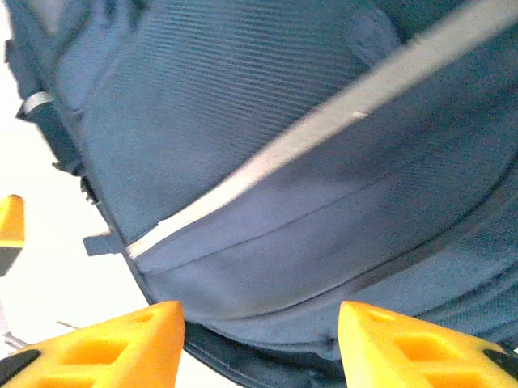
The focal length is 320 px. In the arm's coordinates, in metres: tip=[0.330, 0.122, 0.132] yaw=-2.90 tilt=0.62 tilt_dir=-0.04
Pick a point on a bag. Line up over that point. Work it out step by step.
Bag: pixel (283, 159)
Spot straight below the gripper: (334, 246)
Error right in the image ≈ -0.023 m
Error up in the image ≈ 0.037 m
Image right, in the arm's axes = (cos(yaw), sin(yaw)) = (cos(-2.90), sin(-2.90)) = (-0.971, -0.239)
Image up, in the arm's axes = (-sin(yaw), cos(yaw)) = (0.239, -0.971)
Move = error right × image right + error up × image up = -0.023 × (-0.971, -0.239) + 0.037 × (0.239, -0.971) = (0.031, -0.030) m
Target = tip + move = (0.330, 0.122) + (0.031, -0.030) = (0.361, 0.092) m
Distance to move = √(0.031² + (-0.030)²) = 0.043 m
Lined up to begin with (within 0.02 m)? 0.043 ≥ 0.02, so no
